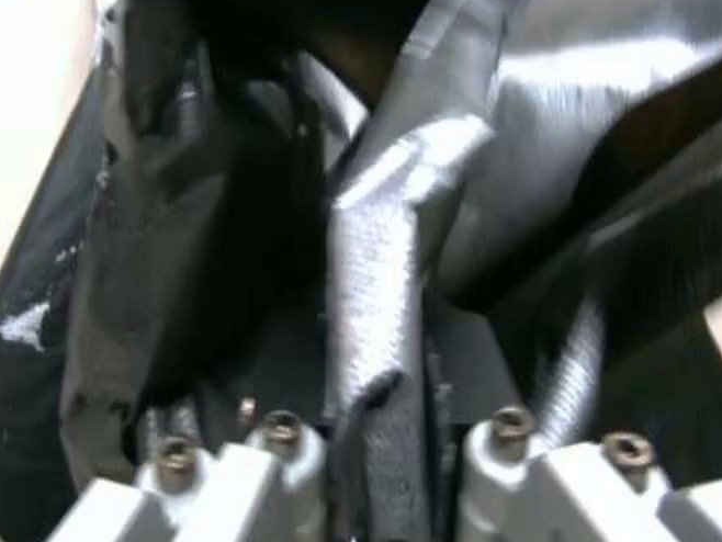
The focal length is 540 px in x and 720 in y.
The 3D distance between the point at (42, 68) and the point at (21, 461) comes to 12.0 centimetres.
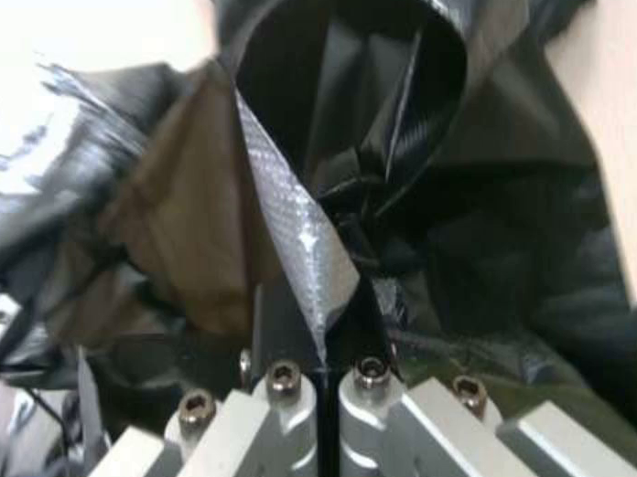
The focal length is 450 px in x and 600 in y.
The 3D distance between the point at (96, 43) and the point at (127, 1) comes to 6.9 centimetres.
